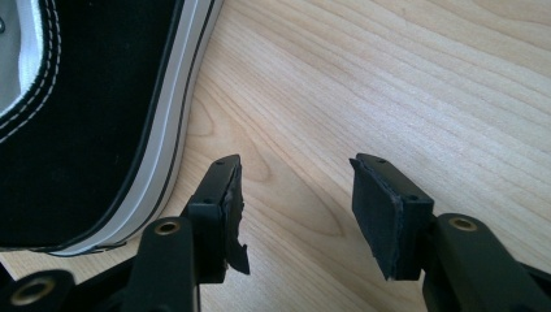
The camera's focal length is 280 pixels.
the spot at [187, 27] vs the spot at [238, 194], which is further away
the spot at [187, 27]

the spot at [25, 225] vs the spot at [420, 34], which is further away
the spot at [420, 34]

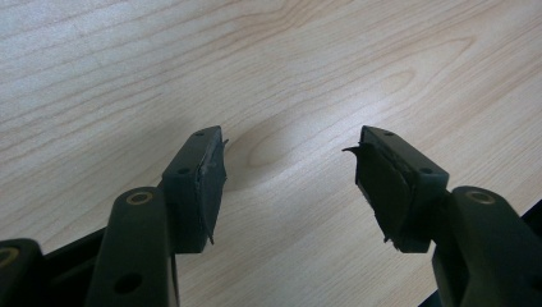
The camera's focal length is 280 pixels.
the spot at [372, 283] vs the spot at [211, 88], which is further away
the spot at [372, 283]

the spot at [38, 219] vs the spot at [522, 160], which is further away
the spot at [522, 160]

